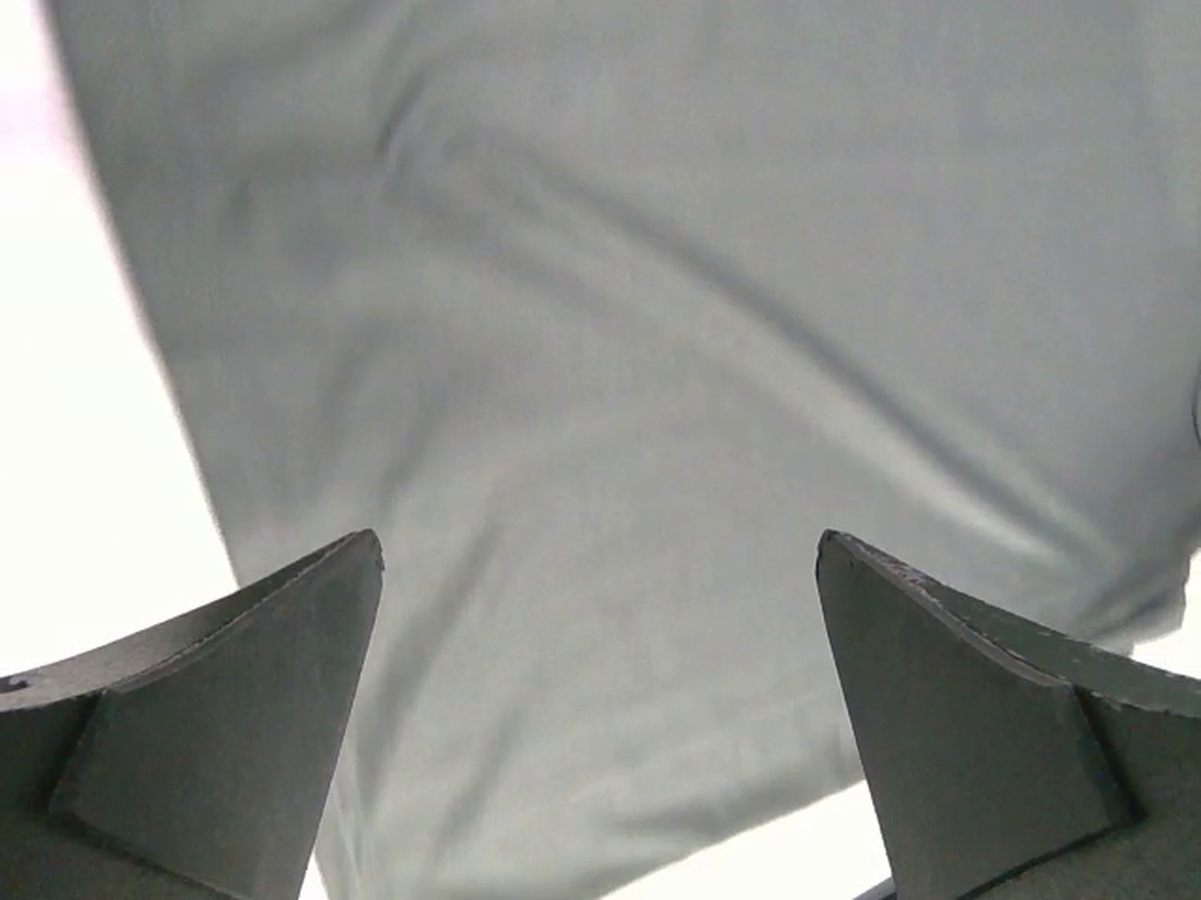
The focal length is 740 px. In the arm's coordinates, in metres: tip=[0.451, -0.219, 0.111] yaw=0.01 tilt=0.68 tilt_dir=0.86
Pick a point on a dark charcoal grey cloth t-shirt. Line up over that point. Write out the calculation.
Dark charcoal grey cloth t-shirt: pixel (603, 300)
Spot straight below the gripper: (453, 411)
Offset right in the picture ≈ 0.052 m
Offset up in the picture ≈ 0.029 m
Picture right, in the arm's axes = (cos(yaw), sin(yaw)) = (cos(0.01), sin(0.01)) = (1.000, 0.010)
Picture up, in the arm's axes = (-sin(yaw), cos(yaw)) = (-0.010, 1.000)
Move = offset right · picture right + offset up · picture up = 0.052 · (1.000, 0.010) + 0.029 · (-0.010, 1.000) = (0.052, 0.030) m
New position = tip + move = (0.451, -0.219) + (0.052, 0.030) = (0.503, -0.189) m
Distance to move = √(0.052² + 0.030²) = 0.060 m
Lined up to begin with (within 0.02 m)? 0.060 ≥ 0.02, so no
